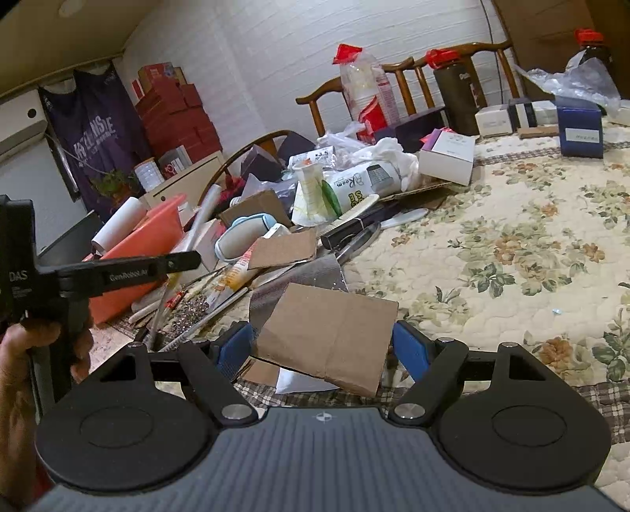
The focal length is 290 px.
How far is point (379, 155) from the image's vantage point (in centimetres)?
32.9

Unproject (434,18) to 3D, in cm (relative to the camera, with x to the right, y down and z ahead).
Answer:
(51.5, -111.4, 98.7)

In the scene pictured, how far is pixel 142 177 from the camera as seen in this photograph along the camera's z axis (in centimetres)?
131.6

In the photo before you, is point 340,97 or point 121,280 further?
point 340,97

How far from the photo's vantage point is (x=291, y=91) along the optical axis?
1.42m

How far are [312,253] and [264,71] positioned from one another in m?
1.55

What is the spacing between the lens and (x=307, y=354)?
0.430ft

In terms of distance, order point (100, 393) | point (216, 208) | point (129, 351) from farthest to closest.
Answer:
point (216, 208) → point (129, 351) → point (100, 393)

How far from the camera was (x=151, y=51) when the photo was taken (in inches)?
56.75

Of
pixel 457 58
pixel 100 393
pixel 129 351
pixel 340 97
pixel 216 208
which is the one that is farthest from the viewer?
pixel 340 97

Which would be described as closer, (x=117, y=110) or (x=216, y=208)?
(x=216, y=208)

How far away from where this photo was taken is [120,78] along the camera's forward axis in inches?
59.67

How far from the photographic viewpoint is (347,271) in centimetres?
25.3

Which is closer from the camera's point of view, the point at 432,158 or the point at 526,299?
the point at 526,299

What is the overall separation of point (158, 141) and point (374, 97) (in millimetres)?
1512

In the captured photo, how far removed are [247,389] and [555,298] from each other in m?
0.20

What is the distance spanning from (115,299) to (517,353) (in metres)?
0.47

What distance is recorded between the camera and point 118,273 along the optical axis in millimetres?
159

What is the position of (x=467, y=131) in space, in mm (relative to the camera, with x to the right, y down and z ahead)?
(262, -227, 464)

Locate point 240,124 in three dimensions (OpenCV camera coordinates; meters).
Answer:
(-0.523, -0.806, 1.647)

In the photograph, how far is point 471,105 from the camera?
1.461 feet

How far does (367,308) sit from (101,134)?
7.077ft
